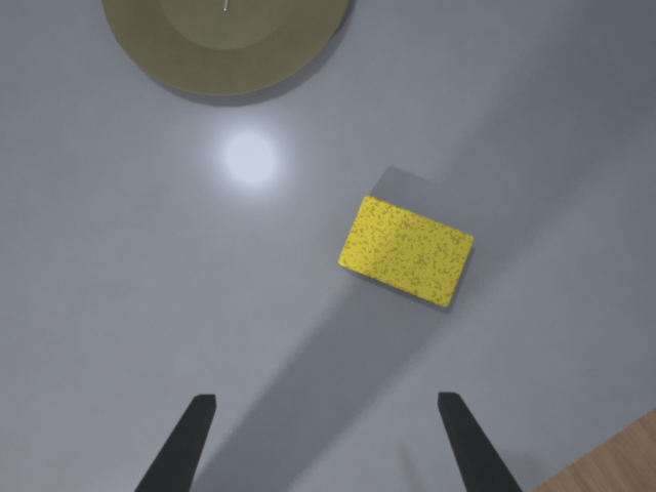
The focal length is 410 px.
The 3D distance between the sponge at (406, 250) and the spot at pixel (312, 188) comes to 11.5 centimeters.
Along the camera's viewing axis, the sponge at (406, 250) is 38.2 centimeters out.
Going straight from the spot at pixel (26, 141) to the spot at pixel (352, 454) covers 46.7 centimeters.
